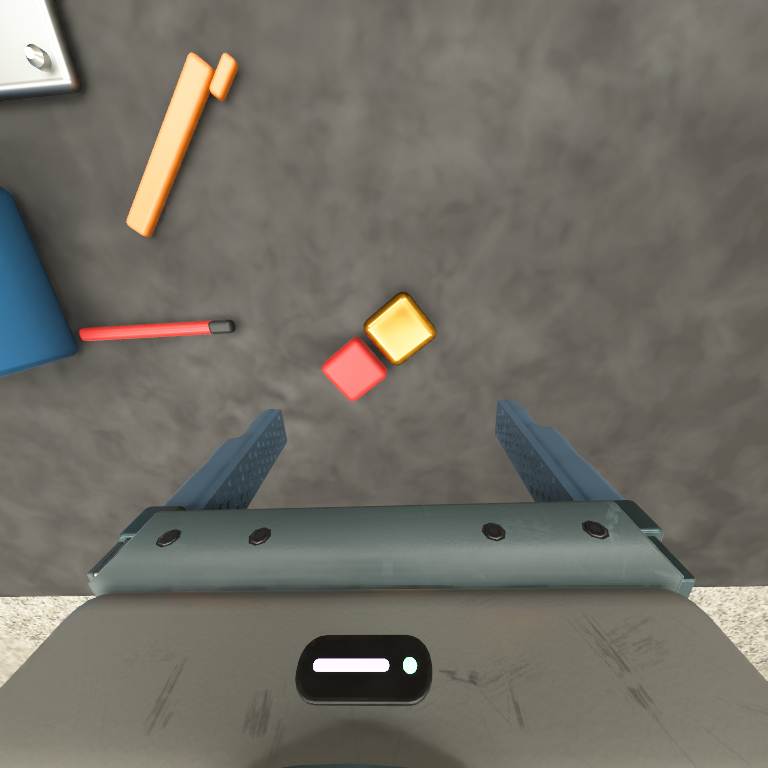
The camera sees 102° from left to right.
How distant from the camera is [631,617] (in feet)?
0.156

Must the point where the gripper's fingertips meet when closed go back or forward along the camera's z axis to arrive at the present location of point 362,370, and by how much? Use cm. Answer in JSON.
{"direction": "forward", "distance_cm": 10.8}

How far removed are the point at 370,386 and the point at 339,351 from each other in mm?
41

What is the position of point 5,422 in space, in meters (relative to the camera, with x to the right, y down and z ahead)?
(-0.400, 0.041, 0.326)

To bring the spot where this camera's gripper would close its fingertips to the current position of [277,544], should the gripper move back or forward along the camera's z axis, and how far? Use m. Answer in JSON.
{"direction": "back", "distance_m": 0.097}

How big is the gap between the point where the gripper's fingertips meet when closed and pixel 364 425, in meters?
0.156

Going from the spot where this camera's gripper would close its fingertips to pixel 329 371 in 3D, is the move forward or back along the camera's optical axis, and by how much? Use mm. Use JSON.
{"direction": "forward", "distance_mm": 109}

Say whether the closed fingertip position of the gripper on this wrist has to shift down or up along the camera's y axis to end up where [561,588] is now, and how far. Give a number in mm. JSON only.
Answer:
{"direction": "down", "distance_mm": 16}

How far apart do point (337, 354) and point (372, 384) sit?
41 millimetres

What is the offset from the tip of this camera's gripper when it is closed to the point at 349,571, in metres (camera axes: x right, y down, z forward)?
(-0.009, 0.016, -0.104)

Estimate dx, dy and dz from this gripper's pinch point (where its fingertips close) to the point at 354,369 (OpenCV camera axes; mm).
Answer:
(-28, -32, 108)

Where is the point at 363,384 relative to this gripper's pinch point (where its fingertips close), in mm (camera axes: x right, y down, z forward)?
(-21, -19, 113)

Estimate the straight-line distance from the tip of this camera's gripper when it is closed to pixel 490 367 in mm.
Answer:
164

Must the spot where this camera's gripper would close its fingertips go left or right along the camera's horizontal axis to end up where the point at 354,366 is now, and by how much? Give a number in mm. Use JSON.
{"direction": "left", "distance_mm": 28}

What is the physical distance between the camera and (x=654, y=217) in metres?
0.241

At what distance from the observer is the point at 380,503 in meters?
0.351

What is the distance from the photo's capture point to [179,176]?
240 mm

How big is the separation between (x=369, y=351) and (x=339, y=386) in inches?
1.64

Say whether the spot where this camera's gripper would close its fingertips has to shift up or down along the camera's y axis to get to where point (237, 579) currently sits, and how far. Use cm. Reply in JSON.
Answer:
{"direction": "down", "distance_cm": 1.7}

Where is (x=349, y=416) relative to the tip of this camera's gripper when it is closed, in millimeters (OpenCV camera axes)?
(-37, 13, 149)
